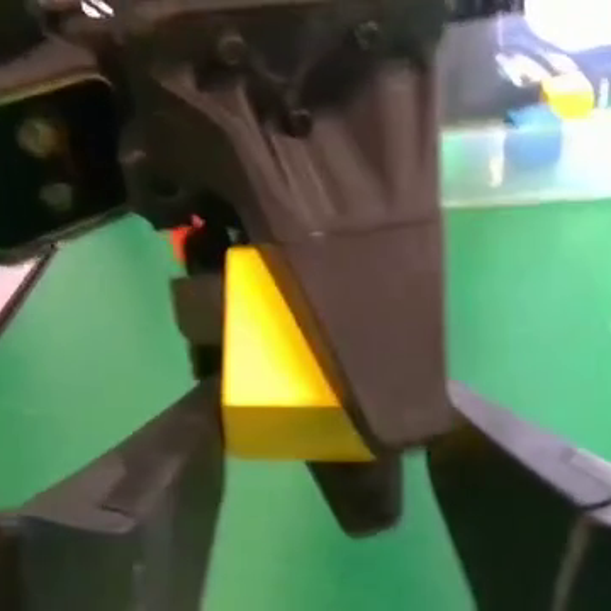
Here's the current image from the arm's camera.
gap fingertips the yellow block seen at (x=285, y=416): 2.3 centimeters
